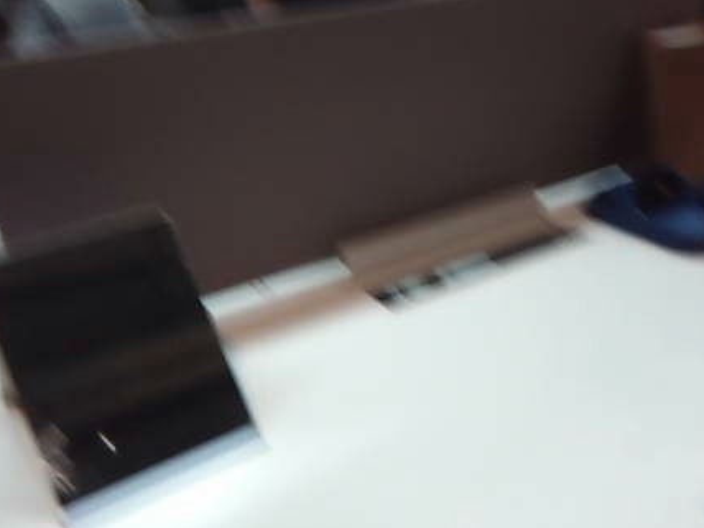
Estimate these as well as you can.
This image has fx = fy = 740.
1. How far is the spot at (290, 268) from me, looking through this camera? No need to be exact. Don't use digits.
forty-one inches
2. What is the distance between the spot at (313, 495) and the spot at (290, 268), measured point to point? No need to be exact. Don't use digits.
eighteen inches
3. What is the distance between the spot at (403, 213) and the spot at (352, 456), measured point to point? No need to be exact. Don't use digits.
twenty inches
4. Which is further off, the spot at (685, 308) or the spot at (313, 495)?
the spot at (685, 308)
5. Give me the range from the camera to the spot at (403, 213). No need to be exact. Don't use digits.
forty-three inches
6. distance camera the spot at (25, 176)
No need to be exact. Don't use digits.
thirty-two inches
